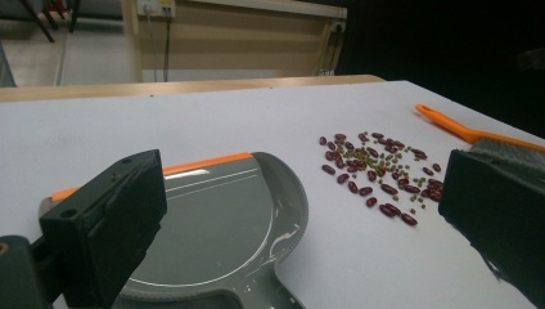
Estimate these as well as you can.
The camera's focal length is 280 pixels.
Operator: What is the Euclidean distance between the pan near 219,225 and point 62,108?
Robot: 25.9 cm
Operator: Where along the depth axis is point 62,108, counting from the camera?
Robot: 32.7 cm
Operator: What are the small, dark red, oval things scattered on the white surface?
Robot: Red kidney beans
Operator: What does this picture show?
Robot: A gripper's two dark jaws are over a white tabletop with a grey and orange dustpan, a scattering of red and green beans, and an orange-handled brush.
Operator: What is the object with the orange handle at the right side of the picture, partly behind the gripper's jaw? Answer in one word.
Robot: Brush
Operator: I'd like the distance from the camera to the pan near 219,225.
Robot: 21.8 cm
